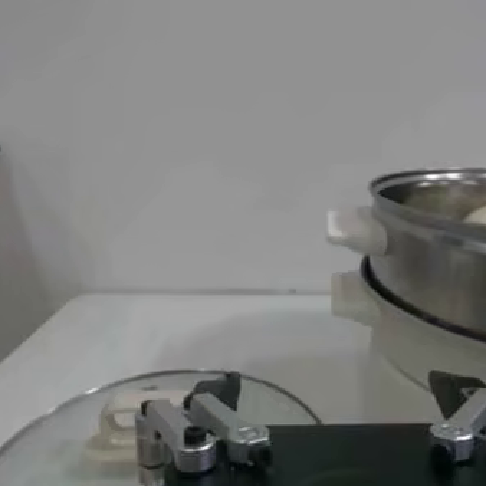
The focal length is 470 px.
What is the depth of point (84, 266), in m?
0.716
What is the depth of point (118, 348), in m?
0.572
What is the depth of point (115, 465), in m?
0.384
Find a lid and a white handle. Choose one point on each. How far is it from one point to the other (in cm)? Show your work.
Lid: at (63, 465), depth ~ 38.8 cm
White handle: at (357, 232), depth ~ 36.2 cm
Offset across the image ~ 30.6 cm
Depth offset = 38.8 - 36.2 = 2.6 cm
Total distance = sqrt(offset across the image**2 + depth offset**2) = sqrt(30.6**2 + 2.6**2) = 30.7 cm
